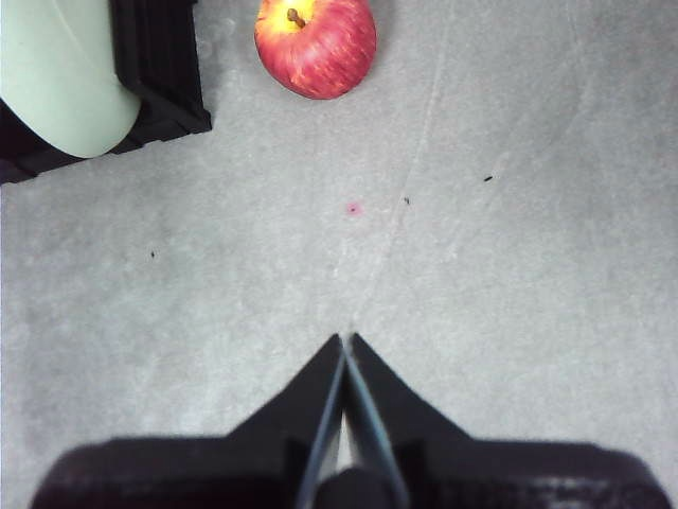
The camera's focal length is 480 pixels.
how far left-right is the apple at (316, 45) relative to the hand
1.7 cm to the left
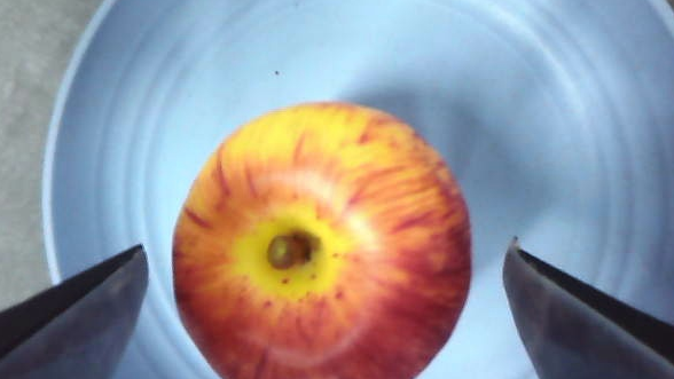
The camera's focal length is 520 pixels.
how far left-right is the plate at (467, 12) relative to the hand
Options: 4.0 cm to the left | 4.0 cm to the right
4.0 cm to the right
